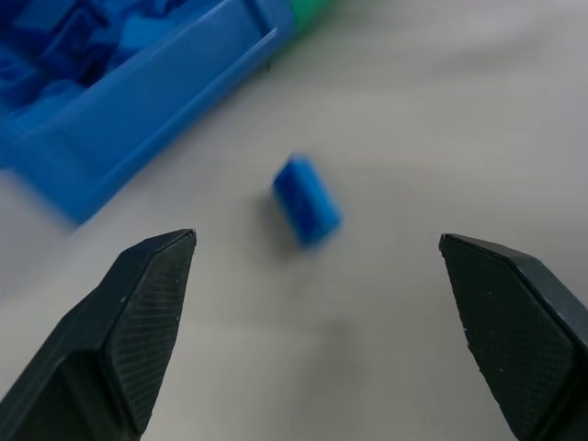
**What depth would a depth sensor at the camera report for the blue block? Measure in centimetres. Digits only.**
14.0

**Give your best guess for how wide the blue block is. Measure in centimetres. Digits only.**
2.1

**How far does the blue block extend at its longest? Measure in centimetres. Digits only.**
3.4

